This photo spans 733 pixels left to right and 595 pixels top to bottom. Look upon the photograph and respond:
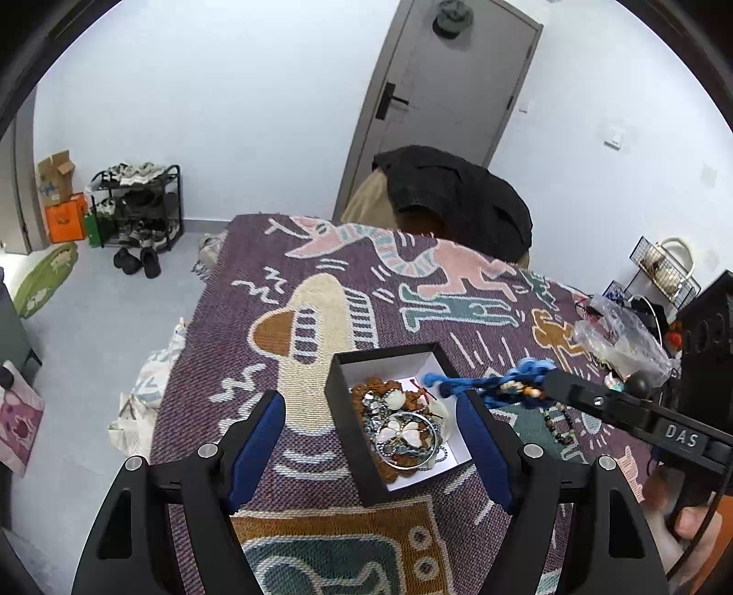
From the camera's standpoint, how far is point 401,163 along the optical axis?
0.614 meters

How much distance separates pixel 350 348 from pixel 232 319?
0.433 ft

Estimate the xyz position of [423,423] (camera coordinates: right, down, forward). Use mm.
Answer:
(46, 90, 226)

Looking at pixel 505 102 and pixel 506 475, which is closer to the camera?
pixel 506 475

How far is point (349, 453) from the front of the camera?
0.203 meters

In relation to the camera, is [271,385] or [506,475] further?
[271,385]

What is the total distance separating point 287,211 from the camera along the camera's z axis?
162.4cm

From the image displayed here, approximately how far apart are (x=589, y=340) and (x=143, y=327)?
1.557m

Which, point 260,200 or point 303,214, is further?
point 303,214

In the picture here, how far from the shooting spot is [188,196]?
1379 millimetres

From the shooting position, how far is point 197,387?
0.207 metres

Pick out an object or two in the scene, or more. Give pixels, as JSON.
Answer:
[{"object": "silver bangle", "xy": [405, 440]}]

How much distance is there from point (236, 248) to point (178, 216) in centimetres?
156.3

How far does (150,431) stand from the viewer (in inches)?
13.81

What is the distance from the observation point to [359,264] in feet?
1.395

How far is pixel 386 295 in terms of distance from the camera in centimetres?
38.5

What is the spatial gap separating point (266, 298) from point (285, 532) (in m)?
0.250

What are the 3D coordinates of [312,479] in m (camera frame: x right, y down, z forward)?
(-0.044, 0.126, 0.192)
